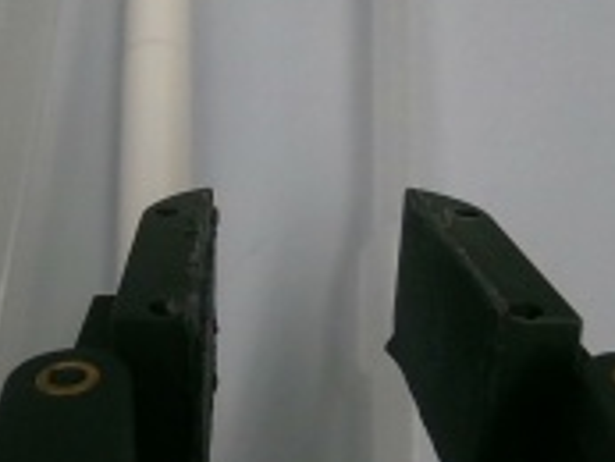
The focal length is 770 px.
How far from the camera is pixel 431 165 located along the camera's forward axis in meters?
0.16

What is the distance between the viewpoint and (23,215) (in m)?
0.14

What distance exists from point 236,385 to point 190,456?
61 millimetres

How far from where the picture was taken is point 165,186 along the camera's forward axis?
13.8 cm

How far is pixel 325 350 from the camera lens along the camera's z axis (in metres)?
0.14

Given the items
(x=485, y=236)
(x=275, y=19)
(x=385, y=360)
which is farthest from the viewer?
(x=275, y=19)

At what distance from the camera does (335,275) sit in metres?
0.15

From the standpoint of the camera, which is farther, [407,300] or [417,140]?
[417,140]

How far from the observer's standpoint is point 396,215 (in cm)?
15.2

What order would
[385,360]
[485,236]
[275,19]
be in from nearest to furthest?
[485,236] → [385,360] → [275,19]

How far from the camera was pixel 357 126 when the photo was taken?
6.19 inches

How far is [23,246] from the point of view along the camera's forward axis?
14.1cm

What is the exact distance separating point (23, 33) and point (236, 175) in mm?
54

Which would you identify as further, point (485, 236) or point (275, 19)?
point (275, 19)

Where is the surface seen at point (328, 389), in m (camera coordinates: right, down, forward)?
(0.003, 0.028, 0.139)

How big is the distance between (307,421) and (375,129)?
5.9cm

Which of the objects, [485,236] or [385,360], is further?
[385,360]

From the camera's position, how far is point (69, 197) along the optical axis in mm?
145

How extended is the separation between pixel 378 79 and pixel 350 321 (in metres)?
0.05

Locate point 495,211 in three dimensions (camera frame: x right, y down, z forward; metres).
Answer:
(0.036, -0.004, 0.155)

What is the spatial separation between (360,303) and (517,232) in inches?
1.36

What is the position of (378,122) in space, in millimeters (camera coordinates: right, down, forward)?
(14, -22, 158)
